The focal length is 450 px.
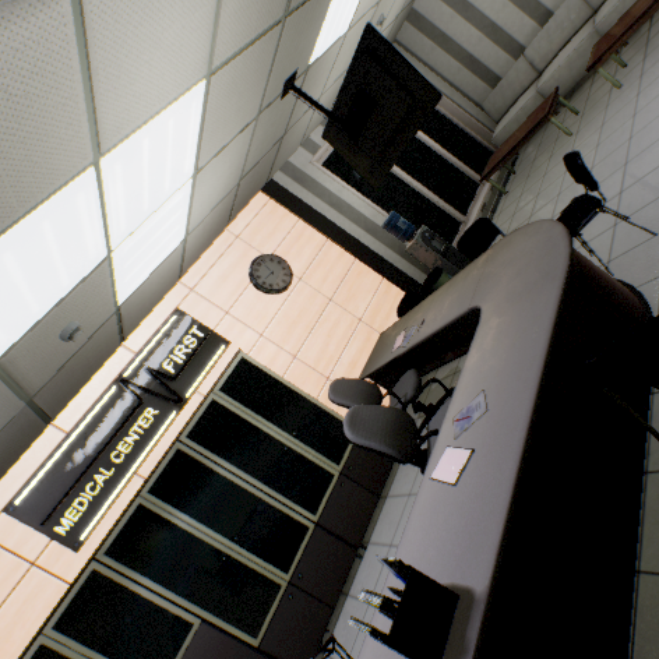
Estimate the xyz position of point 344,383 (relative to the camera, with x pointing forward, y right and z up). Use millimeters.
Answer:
(4812, 167, -568)

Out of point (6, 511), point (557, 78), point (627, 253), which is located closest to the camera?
point (627, 253)

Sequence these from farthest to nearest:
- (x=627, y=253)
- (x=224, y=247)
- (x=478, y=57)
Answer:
(x=478, y=57) > (x=224, y=247) > (x=627, y=253)

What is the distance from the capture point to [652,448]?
7.68ft

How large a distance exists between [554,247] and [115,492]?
4415mm

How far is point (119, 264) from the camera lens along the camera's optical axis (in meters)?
3.53

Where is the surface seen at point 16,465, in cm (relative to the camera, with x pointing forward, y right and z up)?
(432, -289, -125)

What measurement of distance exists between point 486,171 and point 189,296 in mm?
5441

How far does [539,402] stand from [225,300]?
164 inches

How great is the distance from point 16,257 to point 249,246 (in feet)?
12.5

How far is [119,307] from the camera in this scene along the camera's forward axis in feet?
13.7

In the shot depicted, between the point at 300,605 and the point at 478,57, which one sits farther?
the point at 478,57

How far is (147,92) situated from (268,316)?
3.52m

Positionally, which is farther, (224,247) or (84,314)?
(224,247)

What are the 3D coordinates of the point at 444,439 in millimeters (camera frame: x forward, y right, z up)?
(2759, 718, -674)

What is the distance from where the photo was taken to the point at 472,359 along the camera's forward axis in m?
3.06

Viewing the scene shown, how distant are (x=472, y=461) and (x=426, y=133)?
25.3 feet

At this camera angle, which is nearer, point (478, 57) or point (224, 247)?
point (224, 247)

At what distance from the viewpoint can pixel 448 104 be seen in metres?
8.77

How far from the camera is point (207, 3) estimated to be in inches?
93.2

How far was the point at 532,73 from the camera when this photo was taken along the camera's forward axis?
7890mm

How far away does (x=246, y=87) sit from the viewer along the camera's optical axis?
11.7 ft

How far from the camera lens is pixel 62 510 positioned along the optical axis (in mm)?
4274
